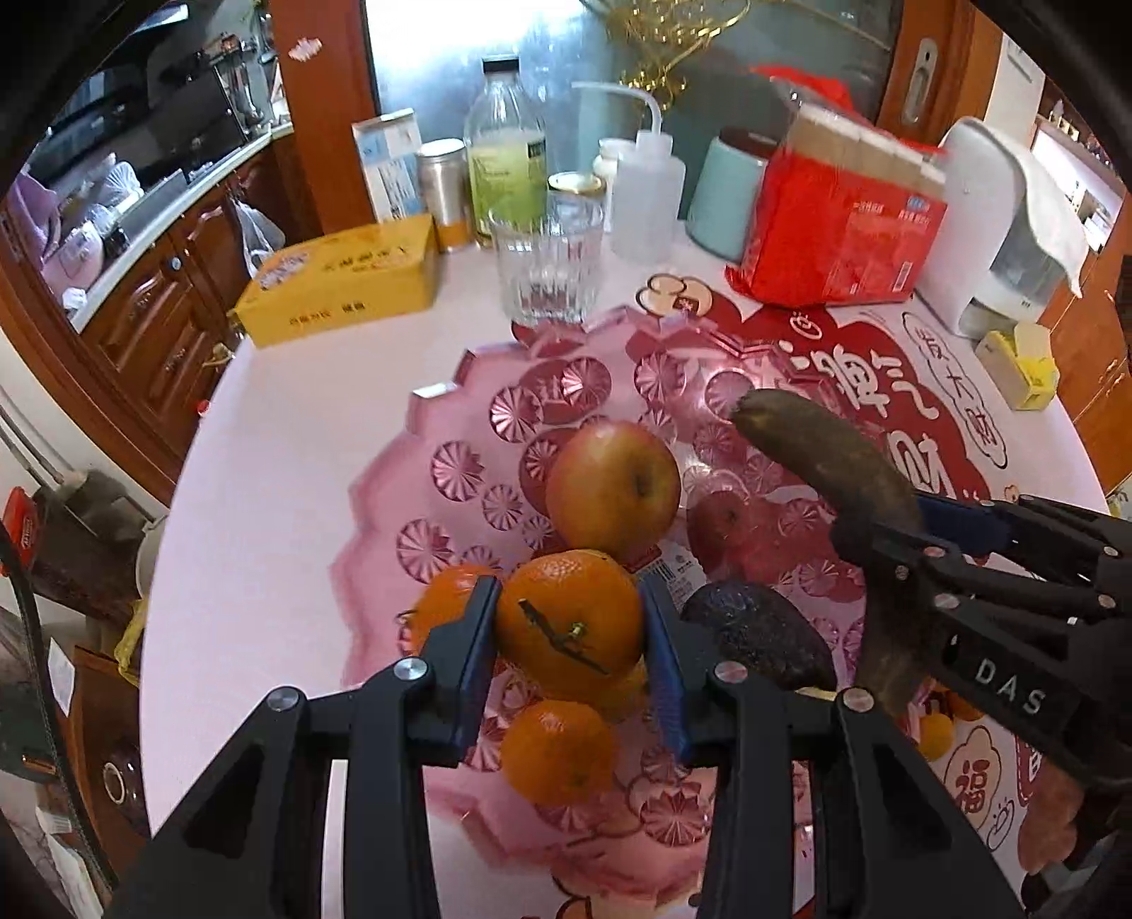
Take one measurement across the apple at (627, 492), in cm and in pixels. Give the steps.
Physical span ≈ 6.1 cm
Opposite edges: (551, 469), (677, 508)
Apparent span = √((677 − 551)² + (508 − 469)²) = 132 px
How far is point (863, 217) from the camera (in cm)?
26.3
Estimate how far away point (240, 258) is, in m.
1.045
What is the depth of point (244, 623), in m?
0.199
